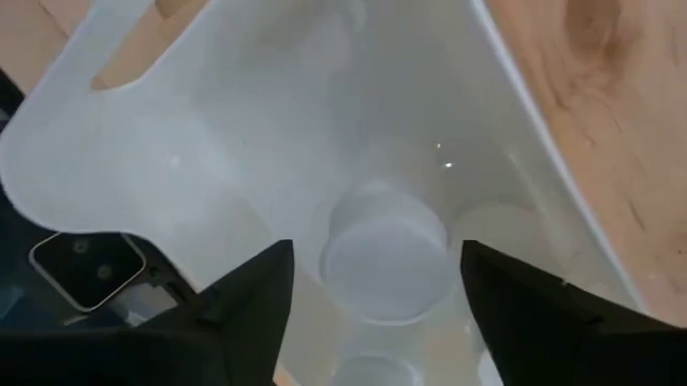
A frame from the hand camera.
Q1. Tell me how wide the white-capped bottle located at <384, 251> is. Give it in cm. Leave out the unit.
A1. 3.5

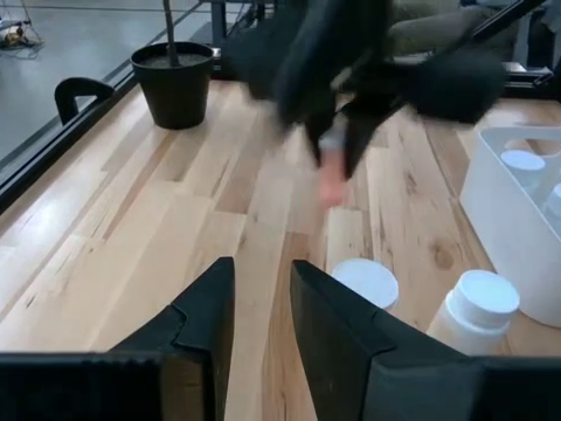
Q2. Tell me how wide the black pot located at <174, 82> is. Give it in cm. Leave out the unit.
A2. 9.6

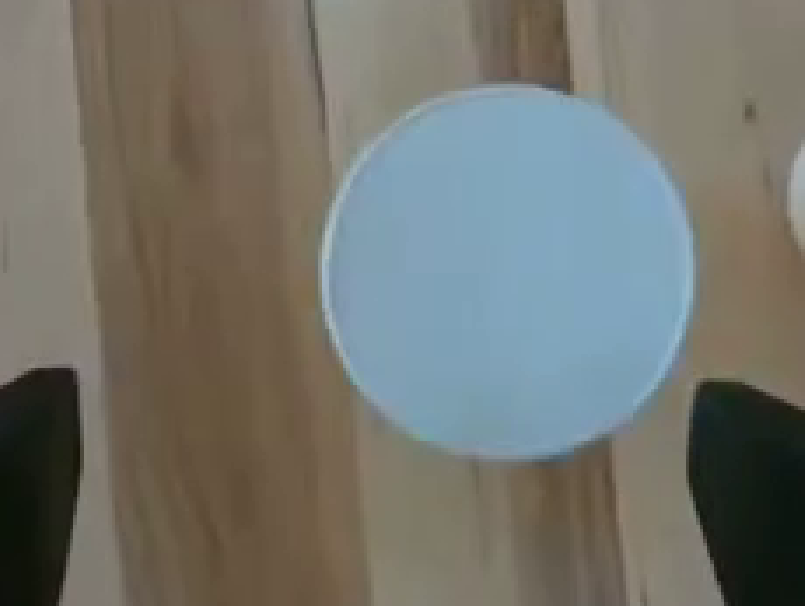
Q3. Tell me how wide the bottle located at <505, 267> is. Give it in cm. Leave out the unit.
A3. 4.4

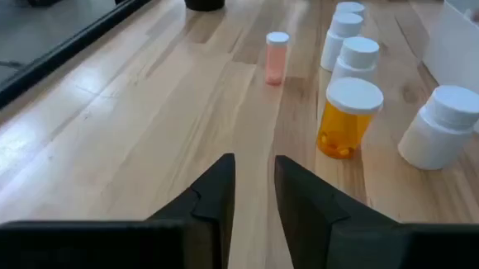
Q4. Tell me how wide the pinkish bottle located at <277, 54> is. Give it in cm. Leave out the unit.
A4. 2.3

